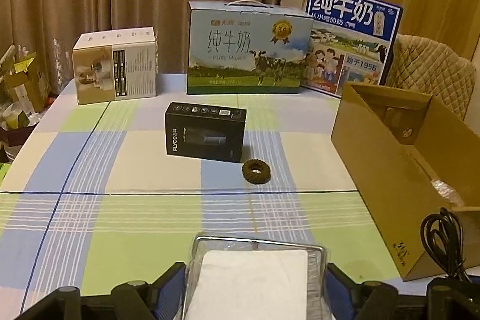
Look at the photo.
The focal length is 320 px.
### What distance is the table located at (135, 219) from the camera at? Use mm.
409 mm.

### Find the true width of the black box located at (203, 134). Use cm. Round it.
9 cm.

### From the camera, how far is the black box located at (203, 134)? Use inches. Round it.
19 in.

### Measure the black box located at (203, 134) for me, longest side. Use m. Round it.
0.13 m.

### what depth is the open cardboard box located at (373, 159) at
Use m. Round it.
0.46 m.

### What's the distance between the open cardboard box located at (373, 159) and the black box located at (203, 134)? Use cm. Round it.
27 cm.

